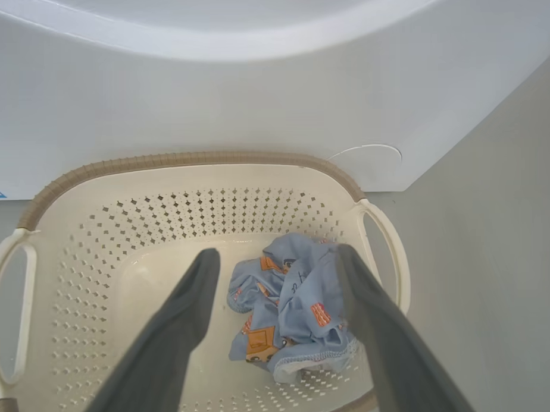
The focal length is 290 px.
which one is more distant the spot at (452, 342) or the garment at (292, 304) the spot at (452, 342)
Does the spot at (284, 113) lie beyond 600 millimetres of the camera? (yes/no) no
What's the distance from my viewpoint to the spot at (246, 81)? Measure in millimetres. about 228 millimetres
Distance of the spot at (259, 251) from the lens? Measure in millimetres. about 389 millimetres
